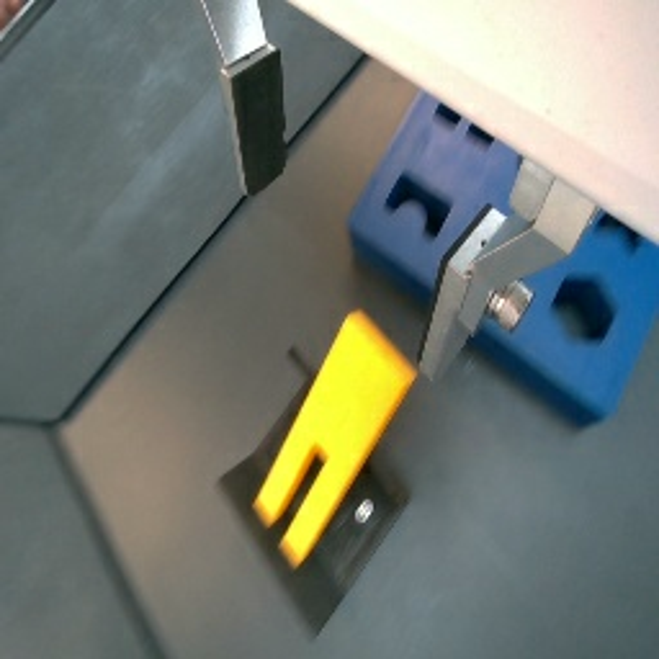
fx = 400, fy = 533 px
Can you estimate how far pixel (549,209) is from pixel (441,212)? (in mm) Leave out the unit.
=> 276
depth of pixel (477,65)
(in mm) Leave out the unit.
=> 77
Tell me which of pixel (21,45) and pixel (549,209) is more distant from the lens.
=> pixel (21,45)
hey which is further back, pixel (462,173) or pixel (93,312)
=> pixel (93,312)
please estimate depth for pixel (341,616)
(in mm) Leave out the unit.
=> 326
